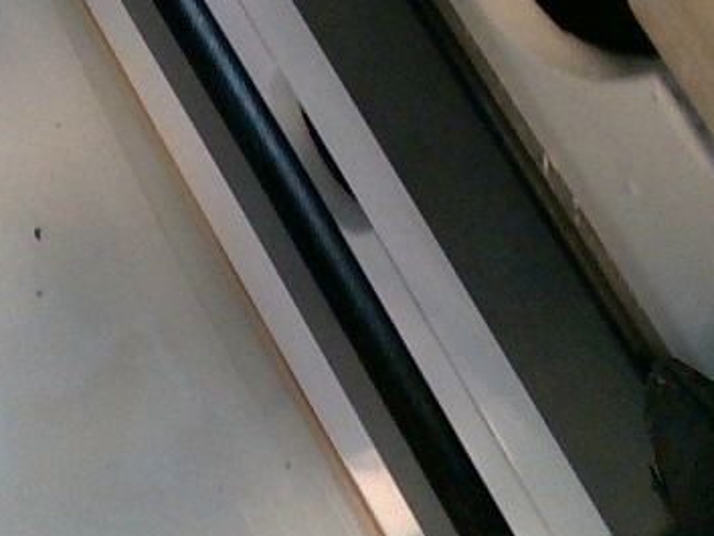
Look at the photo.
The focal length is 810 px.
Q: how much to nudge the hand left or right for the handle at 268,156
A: Left: 0.5 centimetres
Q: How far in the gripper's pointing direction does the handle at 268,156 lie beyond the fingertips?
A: Around 2.2 centimetres
